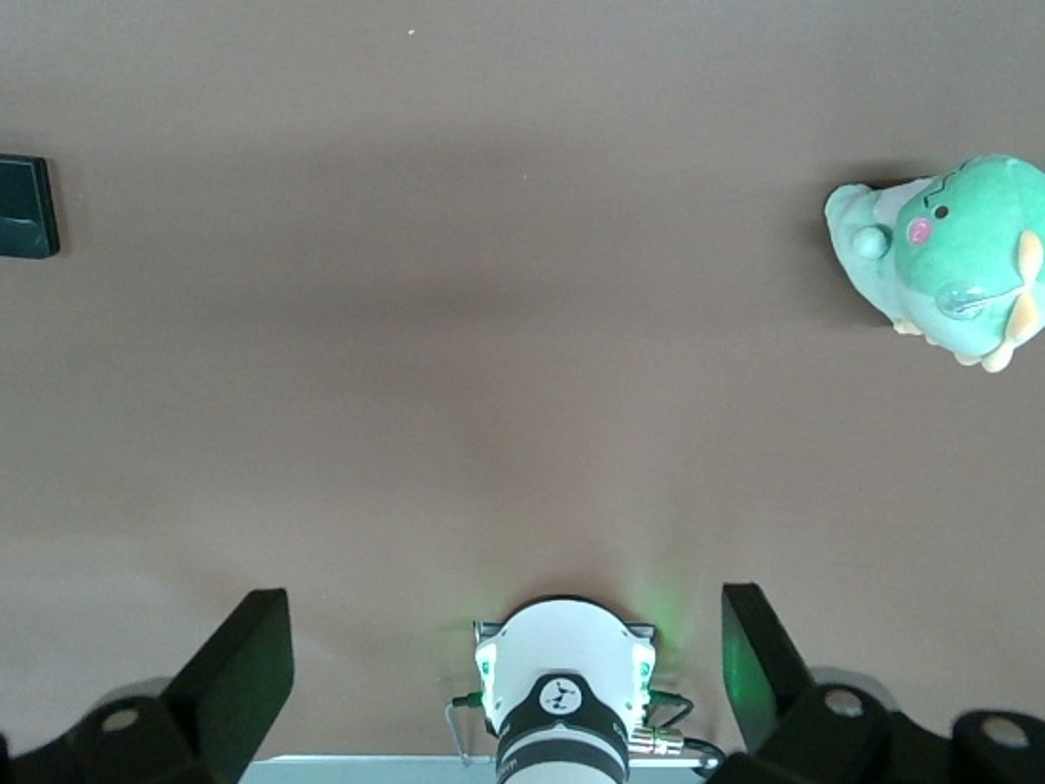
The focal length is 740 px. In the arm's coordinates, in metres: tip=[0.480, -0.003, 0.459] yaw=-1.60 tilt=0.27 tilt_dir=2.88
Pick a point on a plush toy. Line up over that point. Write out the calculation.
Plush toy: at (964, 254)
Going straight down, the gripper lands at: (571, 196)
Offset right in the picture ~ 0.237 m
Offset up in the picture ~ 0.000 m
Picture right, in the arm's axes = (cos(yaw), sin(yaw)) = (cos(-1.60), sin(-1.60)) = (-0.029, -1.000)
Picture up, in the arm's axes = (-sin(yaw), cos(yaw)) = (1.000, -0.029)
Move = offset right * picture right + offset up * picture up = 0.237 * (-0.029, -1.000) + 0.000 * (1.000, -0.029) = (-0.007, -0.237) m
New position = tip + move = (0.480, -0.003) + (-0.007, -0.237) = (0.473, -0.240) m
Distance to move = sqrt((-0.007)**2 + (-0.237)**2) = 0.237 m
Lined up before moving (within 0.02 m)? 0.237 >= 0.02, so no
